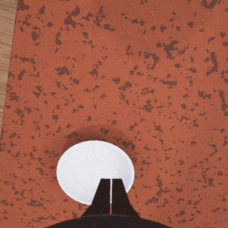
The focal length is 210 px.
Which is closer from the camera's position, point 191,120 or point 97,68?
point 97,68

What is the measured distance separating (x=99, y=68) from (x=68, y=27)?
1.99 inches

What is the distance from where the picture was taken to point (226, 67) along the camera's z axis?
0.22 meters

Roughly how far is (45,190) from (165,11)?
0.853 feet

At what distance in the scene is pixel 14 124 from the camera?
246 mm

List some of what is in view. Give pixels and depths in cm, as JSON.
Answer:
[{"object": "bowl", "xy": [92, 167], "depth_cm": 26.3}]

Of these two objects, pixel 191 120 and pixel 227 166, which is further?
pixel 227 166

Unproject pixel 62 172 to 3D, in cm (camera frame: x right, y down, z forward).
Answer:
(-6.2, 7.1, 25.2)

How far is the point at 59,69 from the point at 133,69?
80 mm

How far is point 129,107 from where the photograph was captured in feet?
0.78

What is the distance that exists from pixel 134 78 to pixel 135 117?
47 millimetres

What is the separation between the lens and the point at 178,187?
279 millimetres

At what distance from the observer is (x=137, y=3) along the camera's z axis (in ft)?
0.66

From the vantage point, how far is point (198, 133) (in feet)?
0.82

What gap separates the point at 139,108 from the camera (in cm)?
23.9

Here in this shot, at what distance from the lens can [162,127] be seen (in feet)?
0.81

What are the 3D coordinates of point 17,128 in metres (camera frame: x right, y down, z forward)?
(-0.114, 0.017, 0.248)
